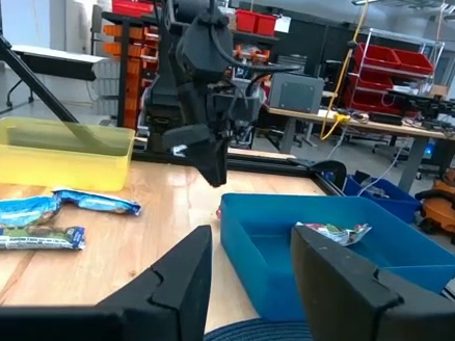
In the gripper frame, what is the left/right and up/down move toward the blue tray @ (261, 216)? 4.9 centimeters to the right, 17.4 centimeters down
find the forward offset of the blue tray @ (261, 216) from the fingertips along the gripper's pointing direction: Roughly 36.0 centimeters
